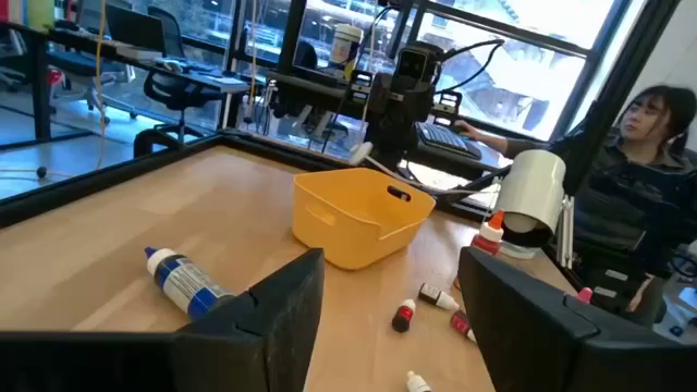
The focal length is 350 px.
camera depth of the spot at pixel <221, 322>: 6.1 cm
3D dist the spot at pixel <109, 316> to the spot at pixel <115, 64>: 372.0 cm
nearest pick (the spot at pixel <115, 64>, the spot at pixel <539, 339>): the spot at pixel <539, 339>
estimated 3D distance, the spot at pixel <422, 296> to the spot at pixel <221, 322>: 39.3 cm
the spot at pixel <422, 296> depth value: 42.7 cm
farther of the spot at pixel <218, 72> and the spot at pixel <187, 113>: the spot at pixel <187, 113>
